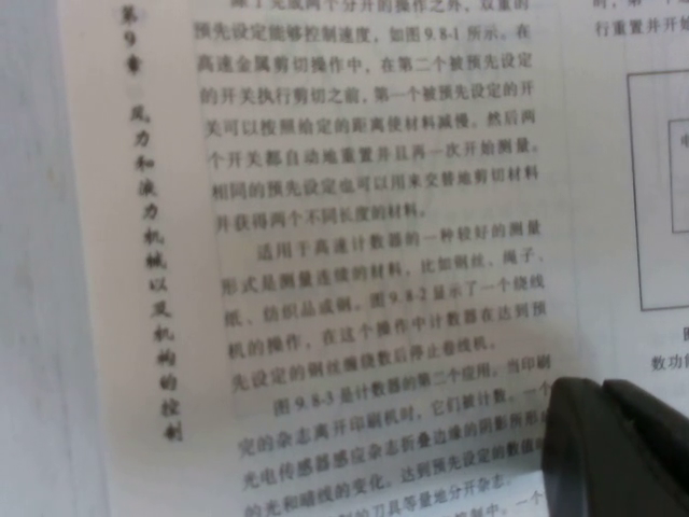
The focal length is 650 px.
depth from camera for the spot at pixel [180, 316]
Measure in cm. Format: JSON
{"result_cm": 10.8}
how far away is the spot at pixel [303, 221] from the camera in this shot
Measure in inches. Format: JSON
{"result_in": 4.5}
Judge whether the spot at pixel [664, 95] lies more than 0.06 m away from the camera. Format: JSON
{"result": true}
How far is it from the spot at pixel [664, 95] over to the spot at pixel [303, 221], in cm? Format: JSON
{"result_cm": 7.9}
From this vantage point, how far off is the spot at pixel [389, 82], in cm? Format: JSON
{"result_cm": 11.8}
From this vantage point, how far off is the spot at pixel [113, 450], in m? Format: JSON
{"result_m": 0.106}
